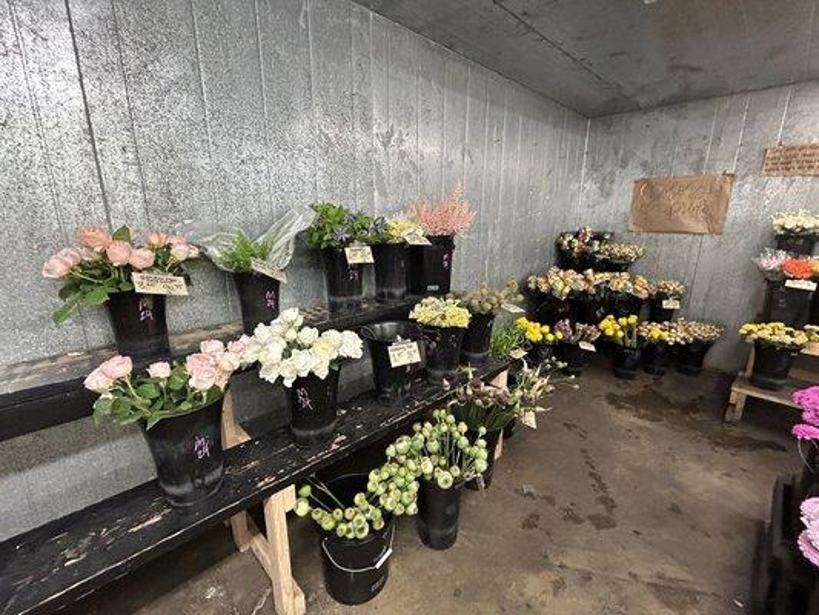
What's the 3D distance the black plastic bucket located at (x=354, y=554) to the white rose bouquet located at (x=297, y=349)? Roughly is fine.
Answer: 2 feet
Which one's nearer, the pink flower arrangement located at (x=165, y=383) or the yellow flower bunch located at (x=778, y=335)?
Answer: The pink flower arrangement
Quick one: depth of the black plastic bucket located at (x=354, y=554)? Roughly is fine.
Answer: 4 feet
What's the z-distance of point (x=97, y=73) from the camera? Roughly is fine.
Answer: 4 feet
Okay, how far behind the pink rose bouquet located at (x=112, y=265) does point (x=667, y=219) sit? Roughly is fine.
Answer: 7 feet
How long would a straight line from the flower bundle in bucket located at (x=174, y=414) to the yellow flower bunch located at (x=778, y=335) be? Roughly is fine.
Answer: 10 feet
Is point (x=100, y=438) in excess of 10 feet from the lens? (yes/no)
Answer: No
